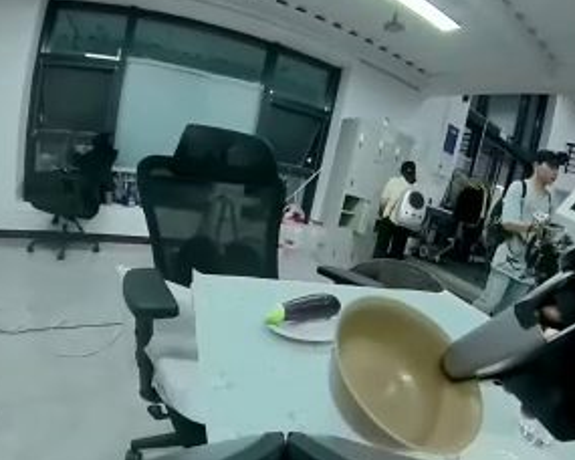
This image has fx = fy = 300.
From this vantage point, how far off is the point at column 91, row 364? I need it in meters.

~1.21m.

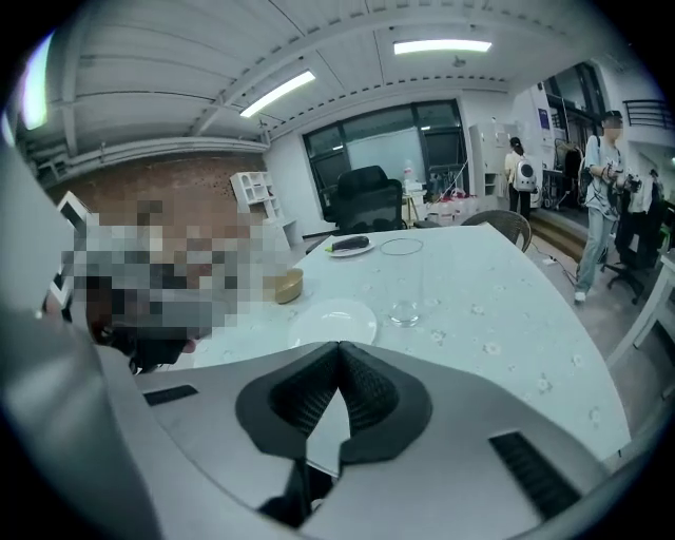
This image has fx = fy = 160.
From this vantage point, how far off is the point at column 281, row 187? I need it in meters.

~3.65m.

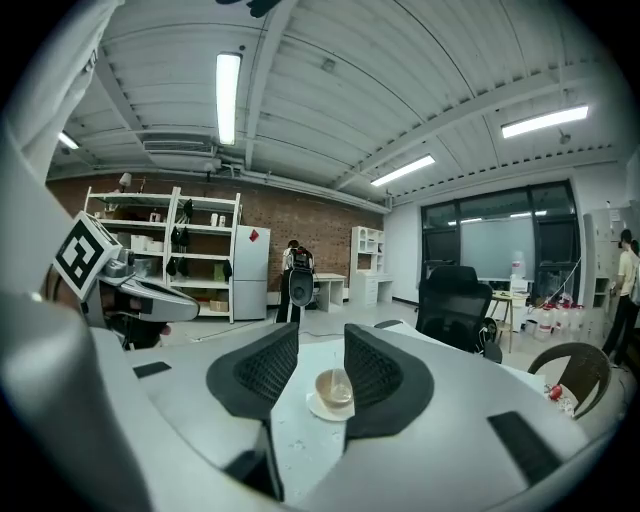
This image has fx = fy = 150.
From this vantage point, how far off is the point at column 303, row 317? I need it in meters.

~2.59m.

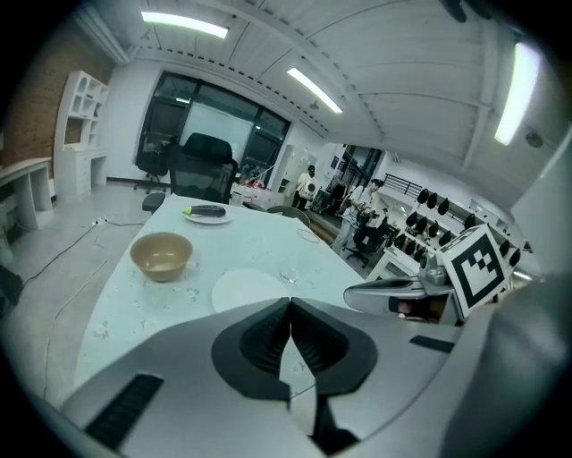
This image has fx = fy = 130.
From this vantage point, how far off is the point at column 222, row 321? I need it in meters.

~0.06m.

